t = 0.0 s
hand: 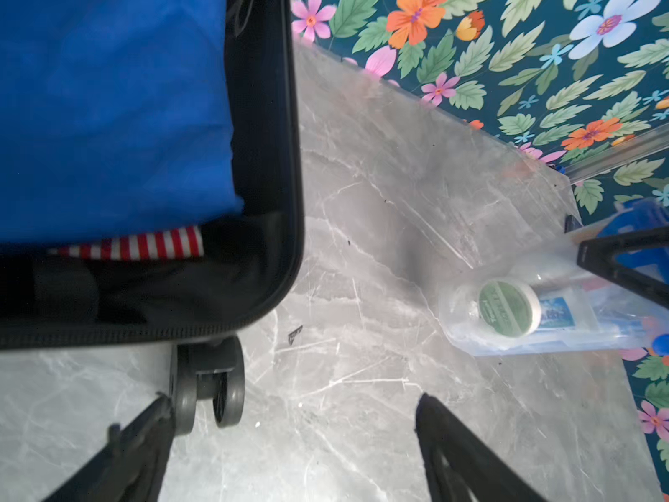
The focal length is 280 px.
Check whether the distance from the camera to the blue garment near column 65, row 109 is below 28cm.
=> yes
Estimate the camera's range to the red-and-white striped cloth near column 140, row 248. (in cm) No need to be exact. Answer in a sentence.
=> Looking through the camera, the red-and-white striped cloth near column 140, row 248 is about 15cm away.
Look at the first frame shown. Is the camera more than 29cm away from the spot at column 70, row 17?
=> no
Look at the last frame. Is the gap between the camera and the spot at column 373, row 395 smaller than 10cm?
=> no
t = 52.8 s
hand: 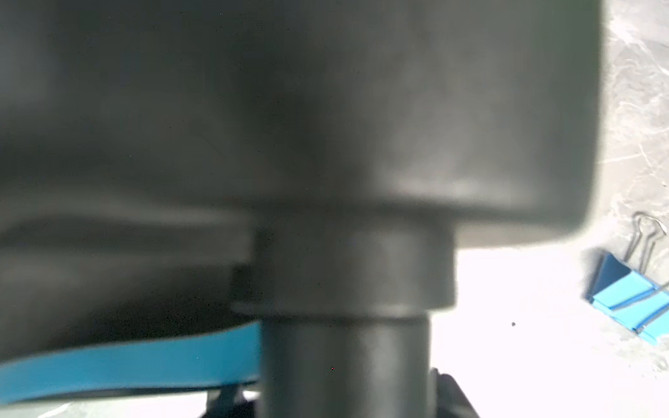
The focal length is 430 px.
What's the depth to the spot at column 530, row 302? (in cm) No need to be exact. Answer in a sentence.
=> In this image, the depth of the spot at column 530, row 302 is roughly 27cm.
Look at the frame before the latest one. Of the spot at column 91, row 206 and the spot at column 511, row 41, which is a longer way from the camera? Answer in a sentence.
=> Comparing the spot at column 511, row 41 and the spot at column 91, row 206, the more distant object is the spot at column 511, row 41.
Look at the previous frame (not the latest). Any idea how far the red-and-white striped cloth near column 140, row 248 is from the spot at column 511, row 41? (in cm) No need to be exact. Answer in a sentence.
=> The distance separating the red-and-white striped cloth near column 140, row 248 and the spot at column 511, row 41 is roughly 55cm.
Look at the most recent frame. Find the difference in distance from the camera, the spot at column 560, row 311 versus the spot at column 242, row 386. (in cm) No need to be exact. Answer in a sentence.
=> From the viewpoint, the spot at column 560, row 311 is farther than the spot at column 242, row 386 by approximately 18cm.
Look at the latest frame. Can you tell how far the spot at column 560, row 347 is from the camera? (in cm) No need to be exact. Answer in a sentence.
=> Along the camera's viewing axis, the spot at column 560, row 347 is 27cm out.
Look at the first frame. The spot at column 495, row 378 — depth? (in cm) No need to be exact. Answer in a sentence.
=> Measured from the camera, the spot at column 495, row 378 is 40cm away.
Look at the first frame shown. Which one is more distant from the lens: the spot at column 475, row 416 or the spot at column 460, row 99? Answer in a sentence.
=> From the camera's viewpoint, the farther of the spot at column 475, row 416 and the spot at column 460, row 99 is the spot at column 460, row 99.
